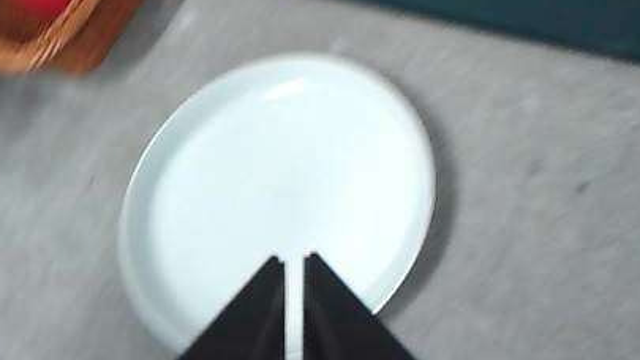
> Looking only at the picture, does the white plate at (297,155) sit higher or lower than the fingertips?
Higher.
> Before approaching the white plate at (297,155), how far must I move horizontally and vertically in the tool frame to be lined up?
Right 0.004 m, down 0.107 m.
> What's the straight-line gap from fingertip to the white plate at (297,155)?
0.298 m.
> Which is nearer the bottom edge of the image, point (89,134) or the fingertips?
The fingertips.
